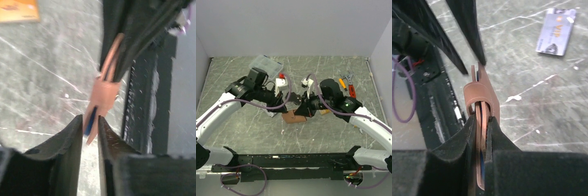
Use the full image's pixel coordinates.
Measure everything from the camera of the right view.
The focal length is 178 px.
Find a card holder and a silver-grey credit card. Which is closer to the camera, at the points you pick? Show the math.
Card holder: pixel (479, 96), depth ≈ 13.9 cm
Silver-grey credit card: pixel (556, 32), depth ≈ 35.4 cm
Compare the depths: 13.9 < 35.4
Closer to the camera: card holder
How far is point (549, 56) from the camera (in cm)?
36.4
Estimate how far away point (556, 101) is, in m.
0.34
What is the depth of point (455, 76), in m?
0.45
